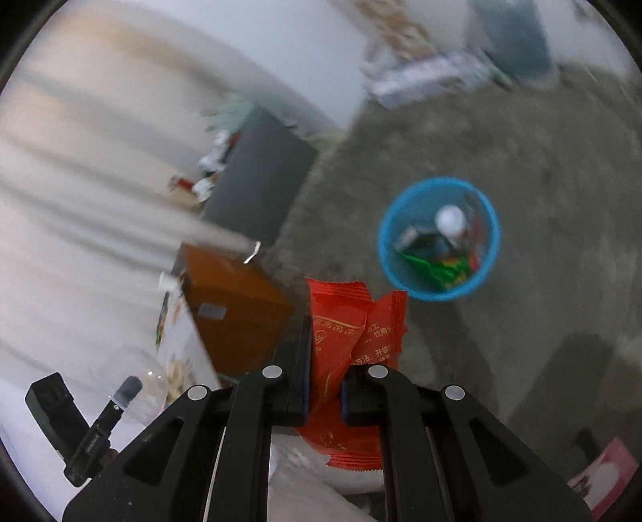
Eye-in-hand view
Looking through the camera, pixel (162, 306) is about 105.2 cm away.
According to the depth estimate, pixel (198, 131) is 97.0 cm from the camera.
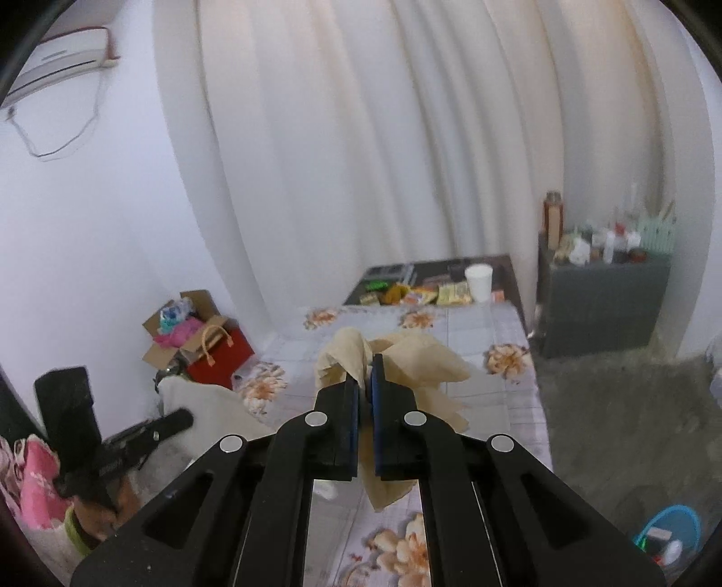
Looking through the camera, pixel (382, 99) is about 78.4 cm away.
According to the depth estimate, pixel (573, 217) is 85.7 cm from the camera.
